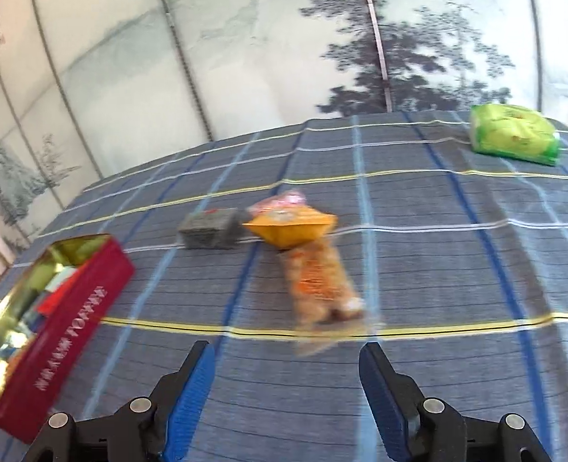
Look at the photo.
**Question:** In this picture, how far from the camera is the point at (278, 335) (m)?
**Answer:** 0.191 m.

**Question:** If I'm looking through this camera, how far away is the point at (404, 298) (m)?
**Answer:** 0.189 m.

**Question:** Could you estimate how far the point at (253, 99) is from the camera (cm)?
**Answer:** 73.3 cm.

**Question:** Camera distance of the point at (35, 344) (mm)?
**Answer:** 172 mm.

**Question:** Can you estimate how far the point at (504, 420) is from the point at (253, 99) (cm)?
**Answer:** 80.2 cm.

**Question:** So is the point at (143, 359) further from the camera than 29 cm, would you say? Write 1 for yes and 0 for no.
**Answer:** 0

